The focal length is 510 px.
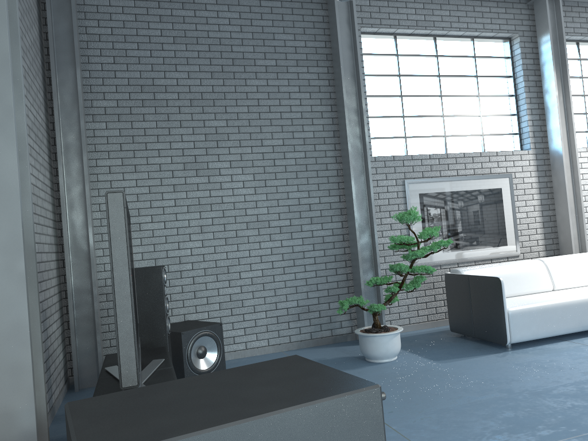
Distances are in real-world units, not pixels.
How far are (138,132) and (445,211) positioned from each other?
3.53 m

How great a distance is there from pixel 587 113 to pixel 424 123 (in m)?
2.54

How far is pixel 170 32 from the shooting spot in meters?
5.17

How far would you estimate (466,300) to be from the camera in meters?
5.01

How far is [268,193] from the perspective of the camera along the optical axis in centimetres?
537

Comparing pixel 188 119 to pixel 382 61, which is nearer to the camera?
pixel 188 119

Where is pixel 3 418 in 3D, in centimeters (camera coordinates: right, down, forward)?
(-103, 70, 181)

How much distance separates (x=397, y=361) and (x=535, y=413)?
1.57 metres

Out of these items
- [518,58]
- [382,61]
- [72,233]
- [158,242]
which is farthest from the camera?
[518,58]

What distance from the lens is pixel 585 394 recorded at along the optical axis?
329 cm

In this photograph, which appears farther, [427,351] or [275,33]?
[275,33]

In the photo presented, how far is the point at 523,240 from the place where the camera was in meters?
6.29

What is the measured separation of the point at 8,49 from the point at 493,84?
599 cm

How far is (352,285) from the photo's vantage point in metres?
5.59

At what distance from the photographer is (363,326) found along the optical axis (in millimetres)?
5311

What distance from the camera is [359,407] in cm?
43

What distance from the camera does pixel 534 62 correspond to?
6494 millimetres

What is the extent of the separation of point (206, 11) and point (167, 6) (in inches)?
15.5

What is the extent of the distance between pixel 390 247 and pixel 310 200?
123cm

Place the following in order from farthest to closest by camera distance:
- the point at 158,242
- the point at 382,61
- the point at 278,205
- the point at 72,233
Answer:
the point at 382,61
the point at 278,205
the point at 158,242
the point at 72,233

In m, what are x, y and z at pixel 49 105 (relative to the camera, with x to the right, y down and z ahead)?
(-2.31, -1.08, 4.80)

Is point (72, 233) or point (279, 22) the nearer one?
point (72, 233)

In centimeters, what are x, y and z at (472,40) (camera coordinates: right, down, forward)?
(227, -228, 646)
